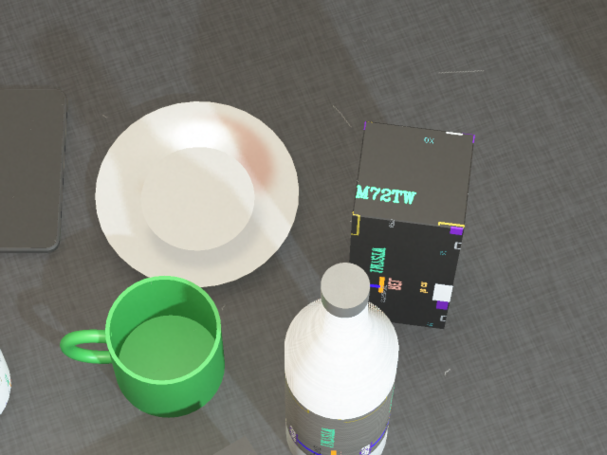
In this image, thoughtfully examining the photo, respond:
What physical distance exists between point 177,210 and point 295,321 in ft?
0.876

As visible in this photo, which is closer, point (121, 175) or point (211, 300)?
point (211, 300)

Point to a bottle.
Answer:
[340,370]

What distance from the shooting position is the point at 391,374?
129.0cm

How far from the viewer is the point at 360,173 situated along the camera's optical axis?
1334 mm

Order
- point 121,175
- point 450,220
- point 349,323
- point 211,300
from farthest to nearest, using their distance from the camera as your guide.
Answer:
point 121,175
point 211,300
point 450,220
point 349,323

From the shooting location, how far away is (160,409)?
1.454 meters

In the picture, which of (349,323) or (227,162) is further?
(227,162)

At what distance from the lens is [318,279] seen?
4.975 feet

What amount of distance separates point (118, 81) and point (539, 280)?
14.75 inches

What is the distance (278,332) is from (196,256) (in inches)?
3.44

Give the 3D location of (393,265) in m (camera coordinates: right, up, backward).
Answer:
(0.064, -0.027, -1.395)

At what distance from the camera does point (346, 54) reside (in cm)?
159.3

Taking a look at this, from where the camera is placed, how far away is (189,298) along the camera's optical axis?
145.5 centimetres

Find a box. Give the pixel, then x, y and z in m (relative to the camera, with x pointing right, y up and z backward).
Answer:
[411, 218], at (0.073, 0.006, -1.321)

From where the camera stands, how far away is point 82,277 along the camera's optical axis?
1.517m

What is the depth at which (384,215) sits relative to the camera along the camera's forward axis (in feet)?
4.336

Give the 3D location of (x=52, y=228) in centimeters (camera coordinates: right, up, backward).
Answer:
(-19.5, -0.1, -152.3)

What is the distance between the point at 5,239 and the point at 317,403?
0.346 m
